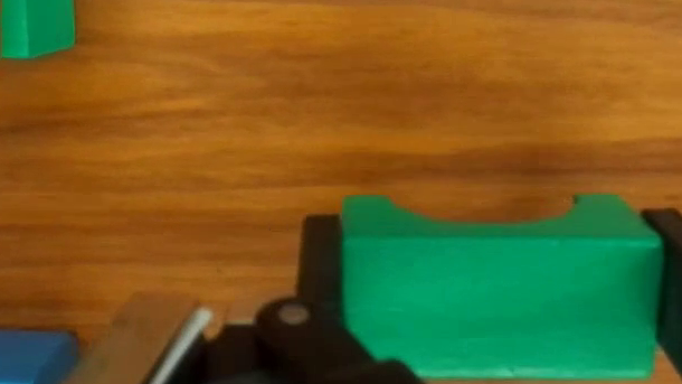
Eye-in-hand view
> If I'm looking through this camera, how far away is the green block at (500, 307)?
6 inches
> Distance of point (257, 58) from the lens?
8 inches
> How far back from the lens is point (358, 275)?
6 inches
